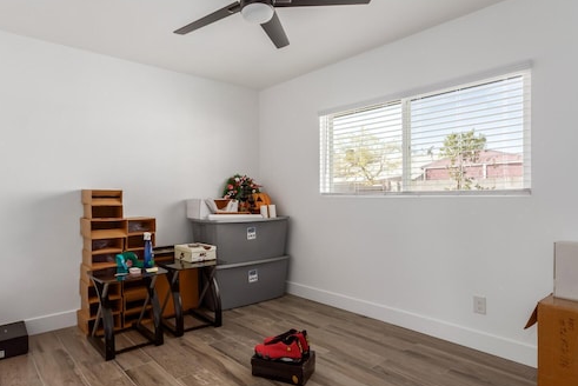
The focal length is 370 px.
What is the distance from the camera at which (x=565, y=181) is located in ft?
7.84

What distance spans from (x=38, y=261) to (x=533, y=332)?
3726mm

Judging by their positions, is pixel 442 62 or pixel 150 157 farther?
pixel 150 157

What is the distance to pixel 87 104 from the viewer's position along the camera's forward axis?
327 cm

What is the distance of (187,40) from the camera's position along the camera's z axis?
3116mm

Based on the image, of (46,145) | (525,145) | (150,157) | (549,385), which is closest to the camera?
(549,385)

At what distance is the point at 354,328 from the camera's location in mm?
3128

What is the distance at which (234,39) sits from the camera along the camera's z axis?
3.11 meters

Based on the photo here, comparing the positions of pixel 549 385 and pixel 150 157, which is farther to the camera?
pixel 150 157

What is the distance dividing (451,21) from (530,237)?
5.49ft

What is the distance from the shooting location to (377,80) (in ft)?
11.2

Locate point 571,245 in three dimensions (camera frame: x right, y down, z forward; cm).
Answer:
(165, 31, 226)

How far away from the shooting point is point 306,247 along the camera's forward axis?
4.06 meters

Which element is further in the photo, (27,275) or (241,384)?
(27,275)

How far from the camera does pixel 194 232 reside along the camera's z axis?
12.9 feet

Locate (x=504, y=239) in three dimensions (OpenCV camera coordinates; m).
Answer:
(1.48, 0.32, 2.64)

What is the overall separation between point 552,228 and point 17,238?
153 inches

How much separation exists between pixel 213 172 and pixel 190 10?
189cm

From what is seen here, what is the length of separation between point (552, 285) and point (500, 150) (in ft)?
3.09

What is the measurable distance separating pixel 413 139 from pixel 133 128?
2.59 m

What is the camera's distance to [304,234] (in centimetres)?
409

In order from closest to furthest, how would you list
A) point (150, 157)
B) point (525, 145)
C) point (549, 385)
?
point (549, 385)
point (525, 145)
point (150, 157)

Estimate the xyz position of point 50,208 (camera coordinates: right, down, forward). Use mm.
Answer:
(-2020, 135, 3036)
